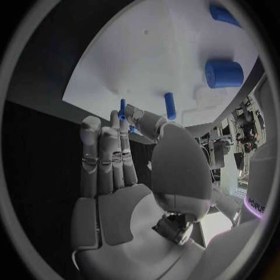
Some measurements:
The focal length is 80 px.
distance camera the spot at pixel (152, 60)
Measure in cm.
8.0cm
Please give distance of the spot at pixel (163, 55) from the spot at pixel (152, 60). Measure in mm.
15mm
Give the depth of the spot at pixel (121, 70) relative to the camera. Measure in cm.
9.3cm
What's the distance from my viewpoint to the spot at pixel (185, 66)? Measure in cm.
8.1cm
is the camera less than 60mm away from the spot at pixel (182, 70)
no
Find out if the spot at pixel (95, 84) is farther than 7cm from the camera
yes
